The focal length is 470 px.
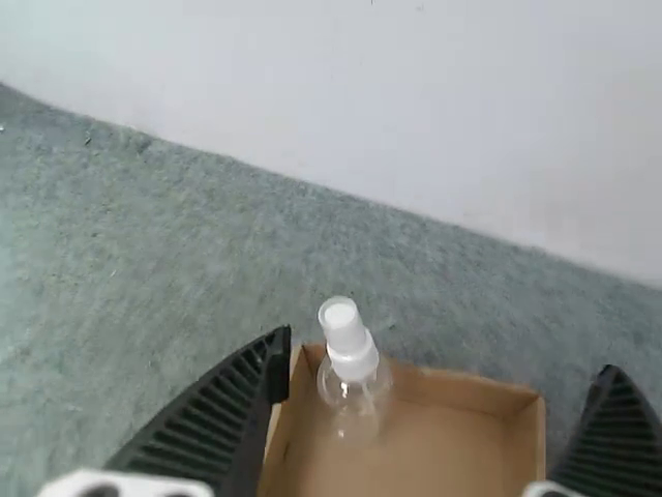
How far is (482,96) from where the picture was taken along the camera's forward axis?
15.07 inches

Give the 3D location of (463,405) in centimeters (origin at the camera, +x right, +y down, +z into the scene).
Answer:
(9.8, 12.3, 36.9)

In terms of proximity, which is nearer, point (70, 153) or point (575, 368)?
point (575, 368)

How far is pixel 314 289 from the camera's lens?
1.539 ft

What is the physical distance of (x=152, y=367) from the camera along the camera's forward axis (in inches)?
16.51

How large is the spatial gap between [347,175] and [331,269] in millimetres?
119

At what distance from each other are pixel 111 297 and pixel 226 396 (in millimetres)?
417

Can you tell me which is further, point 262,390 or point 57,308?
point 57,308

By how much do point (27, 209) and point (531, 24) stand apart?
1.781 feet

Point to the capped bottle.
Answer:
[348, 384]

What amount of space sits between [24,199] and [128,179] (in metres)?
0.12

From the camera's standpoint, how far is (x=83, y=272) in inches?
18.93

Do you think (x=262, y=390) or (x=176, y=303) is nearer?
(x=262, y=390)

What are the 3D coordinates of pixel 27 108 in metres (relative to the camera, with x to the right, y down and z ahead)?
(-0.420, -0.190, 0.628)

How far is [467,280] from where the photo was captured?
18.54 inches

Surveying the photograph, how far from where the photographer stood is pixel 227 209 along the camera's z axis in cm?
52.9

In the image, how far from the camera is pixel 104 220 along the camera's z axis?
1.719ft

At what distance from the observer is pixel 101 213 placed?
1.737 feet
